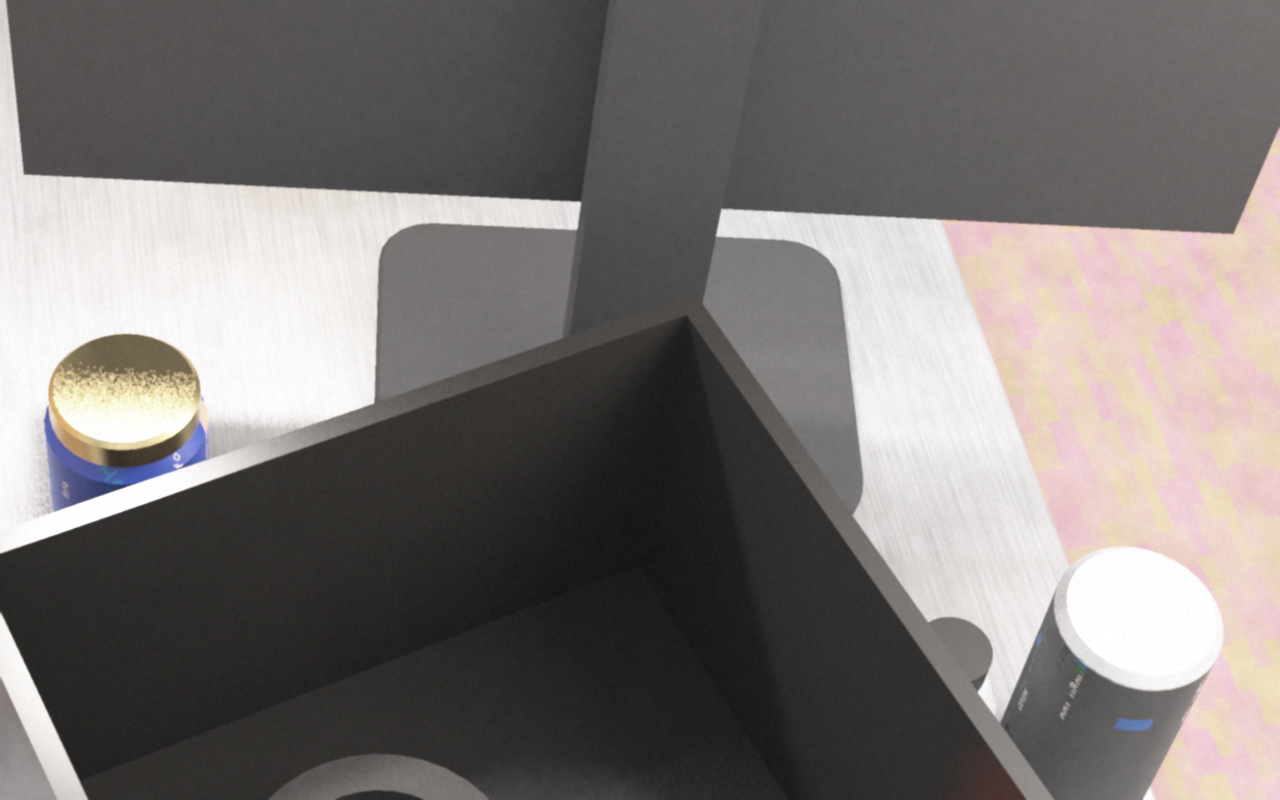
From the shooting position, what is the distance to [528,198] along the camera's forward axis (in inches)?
42.92

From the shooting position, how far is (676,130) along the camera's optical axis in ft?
3.362

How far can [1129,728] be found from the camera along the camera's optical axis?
3.260 feet

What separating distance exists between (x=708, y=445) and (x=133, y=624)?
9.12 inches

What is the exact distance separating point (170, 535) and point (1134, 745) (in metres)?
0.379

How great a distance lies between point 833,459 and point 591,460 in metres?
0.164

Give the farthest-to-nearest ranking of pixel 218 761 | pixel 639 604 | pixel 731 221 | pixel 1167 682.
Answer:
1. pixel 731 221
2. pixel 639 604
3. pixel 218 761
4. pixel 1167 682

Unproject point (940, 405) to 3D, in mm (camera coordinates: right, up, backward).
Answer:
(140, -3, -1205)

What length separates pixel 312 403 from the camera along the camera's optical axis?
3.815ft

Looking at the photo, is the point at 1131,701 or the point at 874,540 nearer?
the point at 1131,701

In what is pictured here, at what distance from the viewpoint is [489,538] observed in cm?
104.5

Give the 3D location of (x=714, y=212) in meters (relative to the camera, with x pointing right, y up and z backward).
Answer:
(0.031, 0.077, -1.063)

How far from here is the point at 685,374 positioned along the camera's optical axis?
3.325 ft

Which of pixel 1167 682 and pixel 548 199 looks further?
pixel 548 199

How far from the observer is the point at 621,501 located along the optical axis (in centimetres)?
107.5

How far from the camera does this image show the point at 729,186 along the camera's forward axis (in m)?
1.089

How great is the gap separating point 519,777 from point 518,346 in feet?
0.733
